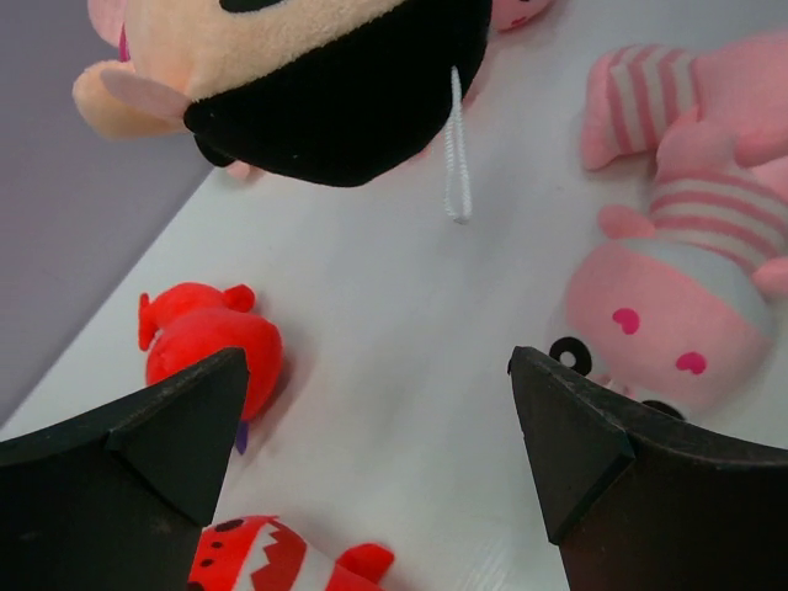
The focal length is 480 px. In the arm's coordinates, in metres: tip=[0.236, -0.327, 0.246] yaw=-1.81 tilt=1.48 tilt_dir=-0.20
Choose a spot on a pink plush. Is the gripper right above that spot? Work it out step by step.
Pink plush: pixel (644, 86)
Spot straight below the gripper: (517, 497)
Offset right in the image ≈ 0.149 m
Offset up in the image ≈ 0.263 m
Image right, in the arm's axes = (cos(yaw), sin(yaw)) = (cos(-1.81), sin(-1.81)) = (-0.237, -0.972)
Image up, in the arm's axes = (-sin(yaw), cos(yaw)) = (0.972, -0.237)
Move = offset right × image right + offset up × image up = 0.149 × (-0.237, -0.972) + 0.263 × (0.972, -0.237) = (0.220, -0.207) m
Target = tip + move = (0.236, -0.327) + (0.220, -0.207) = (0.456, -0.534) m
Length of the move = √(0.220² + (-0.207)²) = 0.302 m
Lined up (within 0.02 m)? 0.302 ≥ 0.02, so no
